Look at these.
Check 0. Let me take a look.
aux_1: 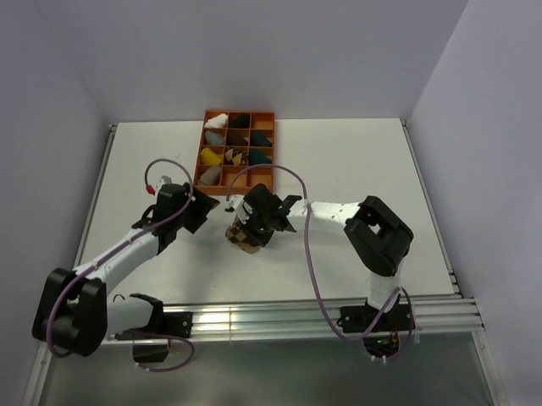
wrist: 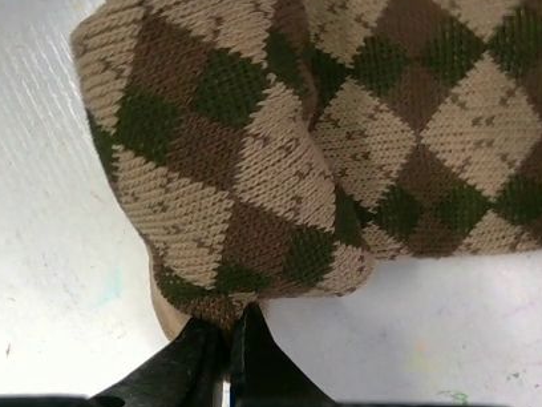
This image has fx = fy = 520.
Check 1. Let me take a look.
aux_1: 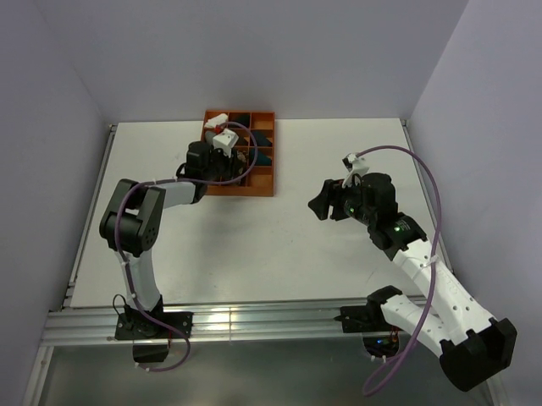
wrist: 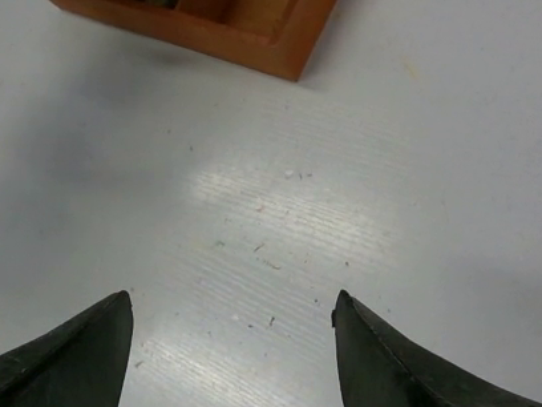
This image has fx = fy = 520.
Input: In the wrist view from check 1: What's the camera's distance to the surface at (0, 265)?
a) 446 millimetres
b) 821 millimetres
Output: a
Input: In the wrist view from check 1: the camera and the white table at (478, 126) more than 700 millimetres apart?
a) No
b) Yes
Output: a
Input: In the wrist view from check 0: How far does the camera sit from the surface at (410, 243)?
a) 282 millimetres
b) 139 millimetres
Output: b
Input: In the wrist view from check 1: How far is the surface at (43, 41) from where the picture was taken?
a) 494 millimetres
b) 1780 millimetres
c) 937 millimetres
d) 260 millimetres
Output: a
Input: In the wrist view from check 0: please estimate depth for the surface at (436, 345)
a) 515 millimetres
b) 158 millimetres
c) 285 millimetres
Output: b
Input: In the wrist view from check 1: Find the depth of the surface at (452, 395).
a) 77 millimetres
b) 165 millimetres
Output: a
